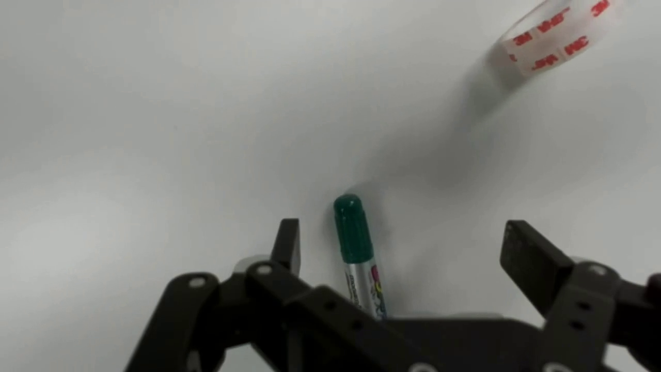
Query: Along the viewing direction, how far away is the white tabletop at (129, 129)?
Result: 194 mm
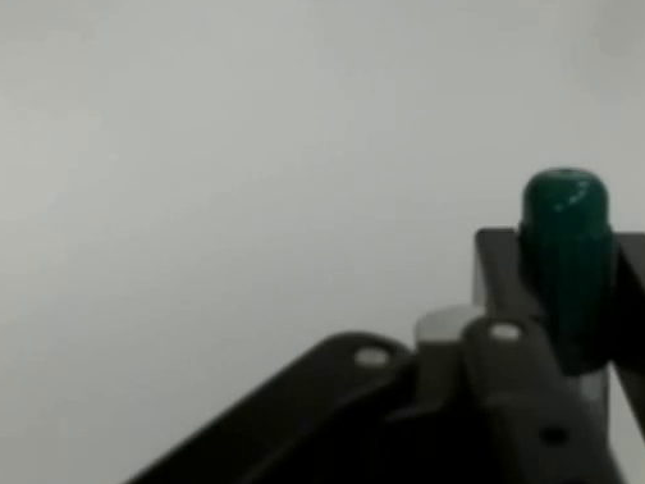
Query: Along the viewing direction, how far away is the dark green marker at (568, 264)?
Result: 153 mm
